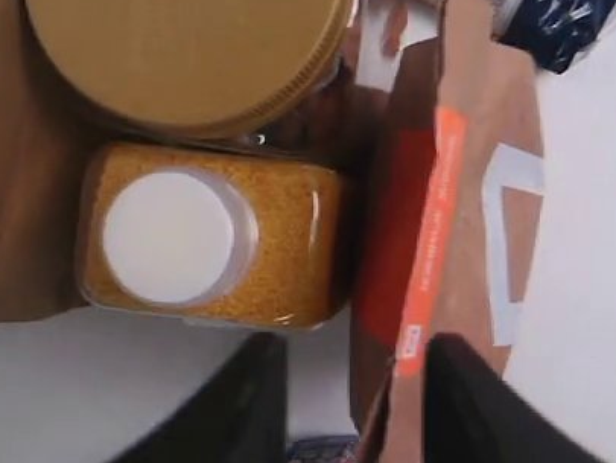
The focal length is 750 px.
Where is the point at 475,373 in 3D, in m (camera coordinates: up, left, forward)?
(-0.019, -0.022, 0.100)

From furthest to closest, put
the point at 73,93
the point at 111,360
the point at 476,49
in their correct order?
the point at 111,360
the point at 73,93
the point at 476,49

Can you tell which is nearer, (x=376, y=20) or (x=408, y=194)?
(x=408, y=194)

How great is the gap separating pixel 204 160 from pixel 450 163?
8.7cm

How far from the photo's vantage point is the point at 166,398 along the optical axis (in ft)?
1.231

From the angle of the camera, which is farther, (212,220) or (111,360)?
(111,360)

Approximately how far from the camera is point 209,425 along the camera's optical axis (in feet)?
0.283

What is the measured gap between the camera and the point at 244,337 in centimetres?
36.6

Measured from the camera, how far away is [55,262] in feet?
0.951

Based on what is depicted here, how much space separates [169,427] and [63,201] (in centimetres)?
20.5

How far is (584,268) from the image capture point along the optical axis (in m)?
0.338

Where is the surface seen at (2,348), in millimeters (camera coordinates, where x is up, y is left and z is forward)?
(-59, 154, 392)

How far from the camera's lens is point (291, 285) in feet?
0.767

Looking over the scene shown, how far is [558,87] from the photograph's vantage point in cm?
33.8

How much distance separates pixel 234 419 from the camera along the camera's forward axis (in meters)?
0.088

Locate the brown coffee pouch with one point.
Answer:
[460, 217]

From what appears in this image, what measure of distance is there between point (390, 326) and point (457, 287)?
0.029 meters

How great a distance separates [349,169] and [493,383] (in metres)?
0.166
